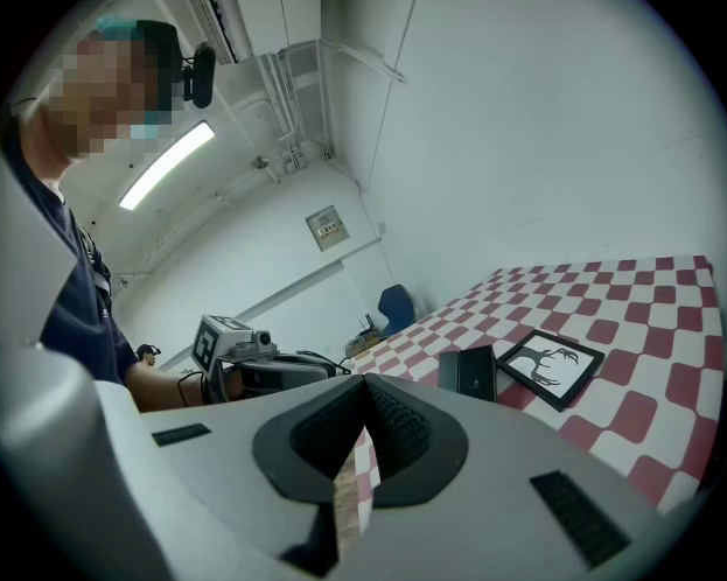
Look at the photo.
[INFO] depth at point 257,279: 2.45 meters
[INFO] sensor-to-point 308,190 distance: 2.43 meters
[INFO] depth of point 329,196: 2.46 meters
